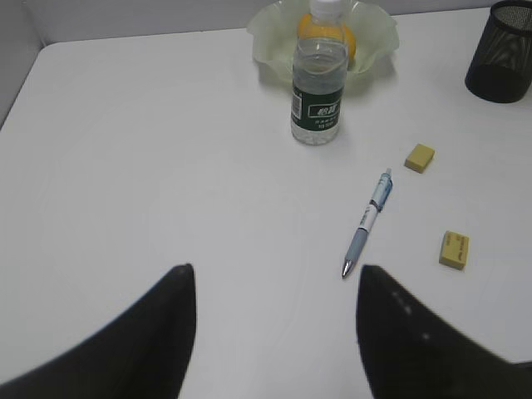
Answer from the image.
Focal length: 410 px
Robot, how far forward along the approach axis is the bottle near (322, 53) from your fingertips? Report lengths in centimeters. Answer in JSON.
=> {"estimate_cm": 33.8}
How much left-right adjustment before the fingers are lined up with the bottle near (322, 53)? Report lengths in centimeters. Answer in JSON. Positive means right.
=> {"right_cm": 5.3}
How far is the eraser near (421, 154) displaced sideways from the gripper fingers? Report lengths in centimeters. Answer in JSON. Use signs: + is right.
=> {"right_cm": 17.4}
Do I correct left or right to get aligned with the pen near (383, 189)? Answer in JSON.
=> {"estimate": "right"}
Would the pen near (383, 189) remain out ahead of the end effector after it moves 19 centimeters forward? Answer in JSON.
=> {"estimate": true}
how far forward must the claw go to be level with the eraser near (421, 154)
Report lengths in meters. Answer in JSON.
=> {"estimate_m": 0.352}
